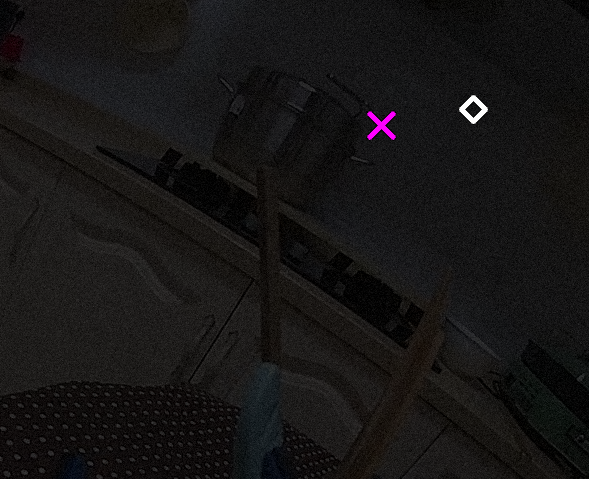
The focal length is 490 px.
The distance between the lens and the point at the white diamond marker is 1.263m.
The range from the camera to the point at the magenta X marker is 1.305m.
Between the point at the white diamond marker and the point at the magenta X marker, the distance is 0.265m.
